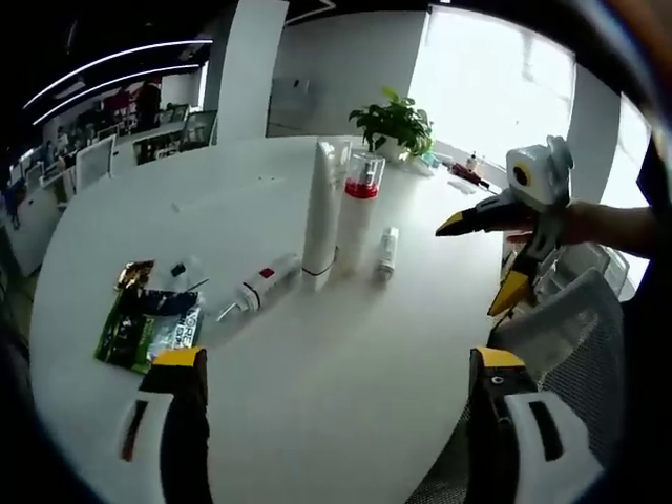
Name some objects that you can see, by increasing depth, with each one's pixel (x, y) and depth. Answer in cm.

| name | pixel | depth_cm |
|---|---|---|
| white squeeze tube | [332, 161] | 18.2 |
| white squeeze tube | [253, 294] | 22.6 |
| clear bottle with red band | [364, 174] | 23.9 |
| small white tube | [384, 267] | 30.3 |
| green potted plant | [392, 130] | 83.5 |
| gray mesh chair | [197, 130] | 153.4 |
| gray mesh chair | [180, 111] | 221.1 |

